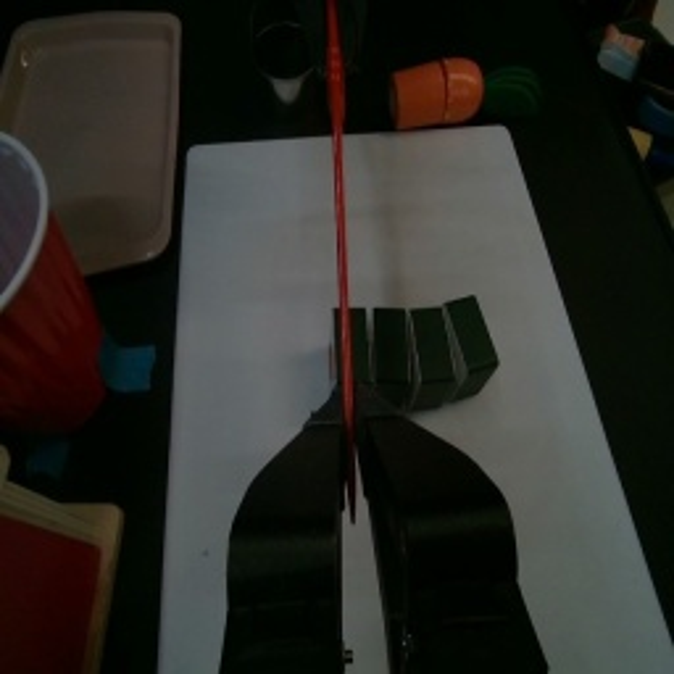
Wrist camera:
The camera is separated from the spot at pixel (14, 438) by 25.3 cm.
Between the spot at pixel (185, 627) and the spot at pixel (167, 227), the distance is 20.7 cm.
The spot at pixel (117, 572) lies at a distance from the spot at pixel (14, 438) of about 9.7 cm.
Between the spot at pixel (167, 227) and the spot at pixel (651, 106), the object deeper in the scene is the spot at pixel (651, 106).
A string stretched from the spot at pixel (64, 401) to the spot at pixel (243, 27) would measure 31.3 cm.
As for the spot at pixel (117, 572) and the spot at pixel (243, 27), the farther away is the spot at pixel (243, 27).
